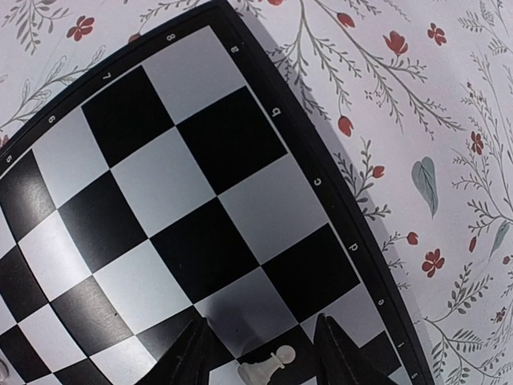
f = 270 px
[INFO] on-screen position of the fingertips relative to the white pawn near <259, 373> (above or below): above
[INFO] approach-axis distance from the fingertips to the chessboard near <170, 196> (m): 0.027
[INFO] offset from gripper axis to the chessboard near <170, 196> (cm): 3.4 to the left; 4.3 up
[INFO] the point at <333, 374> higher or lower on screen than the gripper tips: lower
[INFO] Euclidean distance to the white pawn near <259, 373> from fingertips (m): 0.027
